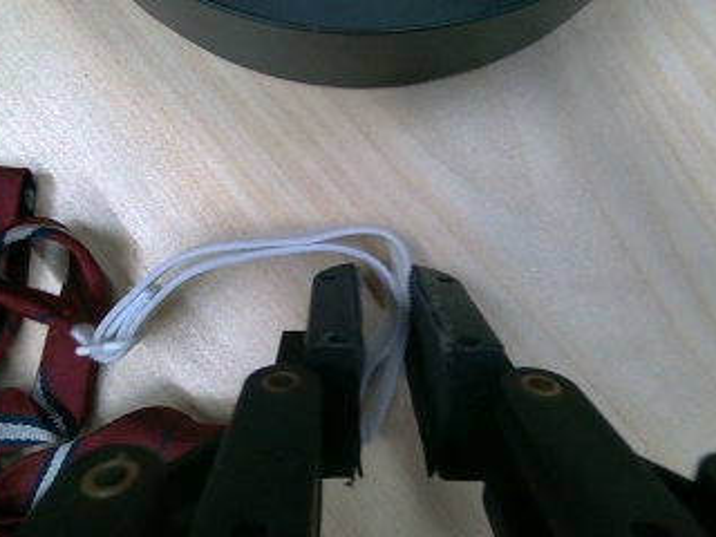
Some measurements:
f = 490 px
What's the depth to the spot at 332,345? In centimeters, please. about 7.0cm
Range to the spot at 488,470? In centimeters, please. about 7.2cm
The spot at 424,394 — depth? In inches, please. about 3.2in
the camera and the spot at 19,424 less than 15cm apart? yes
